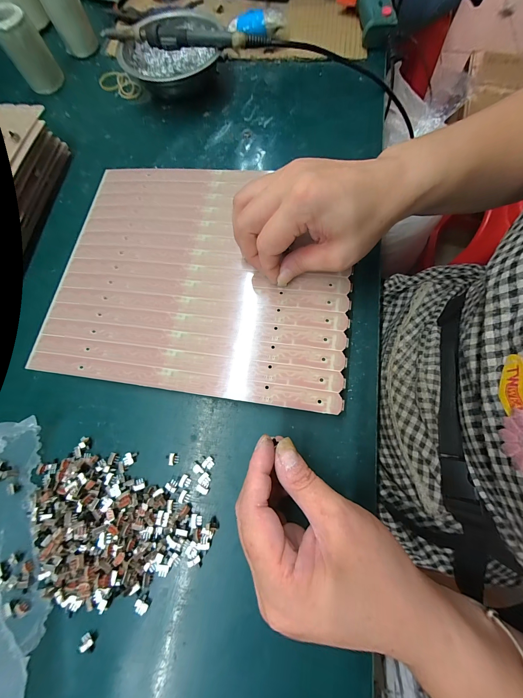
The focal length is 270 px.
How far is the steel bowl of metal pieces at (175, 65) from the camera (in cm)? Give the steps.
Endpoints: (116, 54), (219, 54)
Physical span ≈ 12.7 cm
Span in the image = 219 − 116 = 103 px
Depth = focal length × physical span ÷ span in the image = 270 × 12.7 ÷ 103 = 33.3 cm
